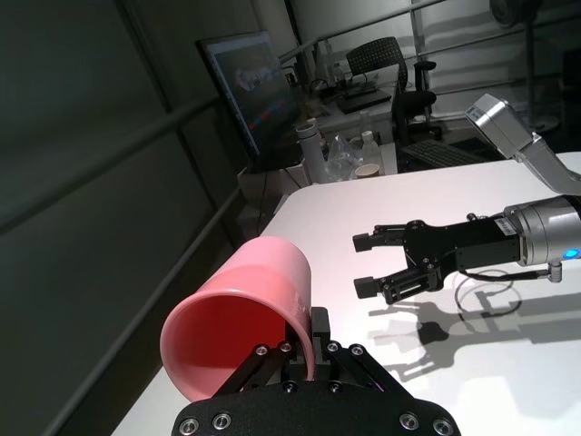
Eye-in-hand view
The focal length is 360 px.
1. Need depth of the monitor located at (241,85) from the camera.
108.6 centimetres.
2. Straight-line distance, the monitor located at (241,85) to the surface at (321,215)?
57.5 centimetres.
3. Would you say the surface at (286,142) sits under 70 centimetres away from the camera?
No.
